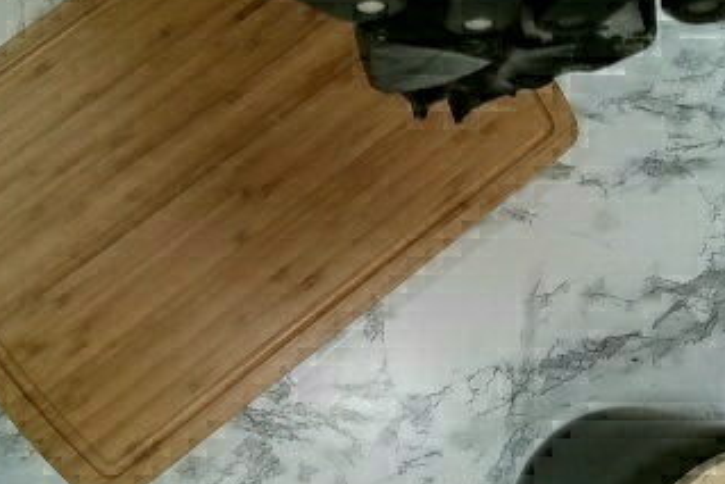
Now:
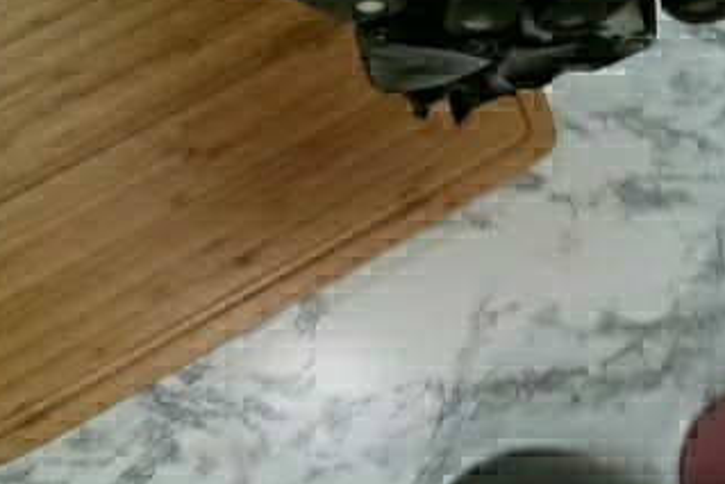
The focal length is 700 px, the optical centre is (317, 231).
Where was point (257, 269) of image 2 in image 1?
[324, 287]
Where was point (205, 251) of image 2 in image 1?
[274, 278]
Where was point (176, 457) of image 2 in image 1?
[277, 470]
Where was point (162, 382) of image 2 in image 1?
[253, 404]
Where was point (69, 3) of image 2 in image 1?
[114, 73]
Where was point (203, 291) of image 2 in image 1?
[278, 316]
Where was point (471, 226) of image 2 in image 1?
[512, 219]
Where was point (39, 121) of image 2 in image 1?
[106, 184]
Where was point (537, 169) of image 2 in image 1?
[564, 159]
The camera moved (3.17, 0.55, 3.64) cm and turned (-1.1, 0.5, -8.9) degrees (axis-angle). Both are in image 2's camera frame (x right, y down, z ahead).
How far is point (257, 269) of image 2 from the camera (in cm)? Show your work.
Match in image 1: (324, 287)
Lens distortion: small
With the camera's turn undone = (324, 287) rotated by (1.1, -0.5, 8.9) degrees = (310, 273)
Disparity in x = 310 - 257 = 53 px
Pixels from centre = 310 - 317 = -7 px
Depth = (focal length × move right - pixels from centre × move ahead) / disparity = (700 × 3.17 - (-7) × 3.64) / 53 = (2219 - (-25.48)) / 53 = 2244.48 / 53 = 42.3 cm
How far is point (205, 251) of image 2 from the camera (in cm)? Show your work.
Match in image 1: (274, 278)
Lens distortion: small
With the camera's turn undone = (274, 278) rotated by (1.1, -0.5, 8.9) degrees = (262, 257)
Disparity in x = 262 - 205 = 57 px
Pixels from centre = 262 - 317 = -55 px
Depth = (focal length × move right - pixels from centre × move ahead) / disparity = (700 × 3.17 - (-55) × 3.64) / 57 = (2219 - (-200.2)) / 57 = 2419.2 / 57 = 42.4 cm
